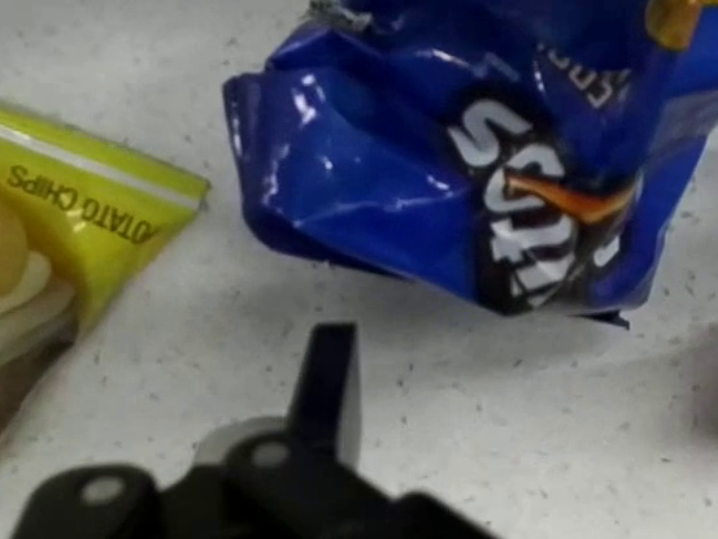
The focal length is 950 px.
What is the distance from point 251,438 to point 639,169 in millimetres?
74

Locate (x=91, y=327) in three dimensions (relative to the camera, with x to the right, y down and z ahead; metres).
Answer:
(-0.063, 0.014, 0.233)

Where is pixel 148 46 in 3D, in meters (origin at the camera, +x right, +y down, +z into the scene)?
(-0.045, -0.048, 0.210)

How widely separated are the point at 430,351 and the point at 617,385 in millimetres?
52

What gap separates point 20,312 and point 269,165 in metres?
0.084

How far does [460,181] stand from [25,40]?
0.109 meters

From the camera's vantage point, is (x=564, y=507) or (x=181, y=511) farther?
(x=564, y=507)

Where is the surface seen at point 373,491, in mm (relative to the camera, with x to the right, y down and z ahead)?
(2, 25, 106)

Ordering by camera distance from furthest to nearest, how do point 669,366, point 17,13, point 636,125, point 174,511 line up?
point 669,366 > point 17,13 > point 636,125 > point 174,511

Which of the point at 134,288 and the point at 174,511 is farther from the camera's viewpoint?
the point at 134,288

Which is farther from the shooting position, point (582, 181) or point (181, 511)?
point (582, 181)

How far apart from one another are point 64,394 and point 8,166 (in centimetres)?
7.4

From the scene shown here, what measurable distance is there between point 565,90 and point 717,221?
0.340 ft

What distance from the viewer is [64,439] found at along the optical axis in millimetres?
266

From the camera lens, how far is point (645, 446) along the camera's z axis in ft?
0.866

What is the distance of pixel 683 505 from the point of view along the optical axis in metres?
0.275

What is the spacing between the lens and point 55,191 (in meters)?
0.212

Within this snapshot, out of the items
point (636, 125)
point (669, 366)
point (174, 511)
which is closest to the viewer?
point (174, 511)

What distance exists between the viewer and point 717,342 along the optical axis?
24.6cm

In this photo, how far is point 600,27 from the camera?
0.134 meters

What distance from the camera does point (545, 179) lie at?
153 millimetres

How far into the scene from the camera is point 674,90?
0.437ft

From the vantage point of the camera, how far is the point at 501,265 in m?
0.158
